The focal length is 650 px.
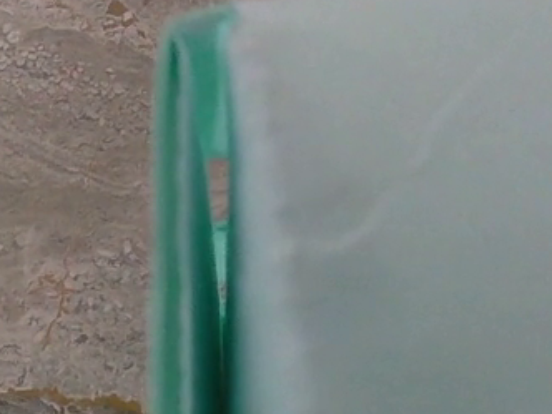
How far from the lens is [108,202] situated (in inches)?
7.42

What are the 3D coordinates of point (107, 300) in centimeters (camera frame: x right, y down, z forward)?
(-4.9, 2.7, 18.5)

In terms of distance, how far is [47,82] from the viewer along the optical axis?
7.38 inches

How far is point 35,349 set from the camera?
17.8 centimetres

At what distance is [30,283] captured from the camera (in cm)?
17.9

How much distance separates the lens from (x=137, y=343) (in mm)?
186

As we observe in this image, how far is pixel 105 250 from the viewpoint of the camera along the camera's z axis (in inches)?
7.34

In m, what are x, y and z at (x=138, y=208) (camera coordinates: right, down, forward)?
(-0.041, 0.001, 0.191)

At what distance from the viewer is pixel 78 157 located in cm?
18.7

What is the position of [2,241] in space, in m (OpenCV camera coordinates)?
(-0.077, 0.010, 0.179)

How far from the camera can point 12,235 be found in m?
0.180

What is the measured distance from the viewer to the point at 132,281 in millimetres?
188
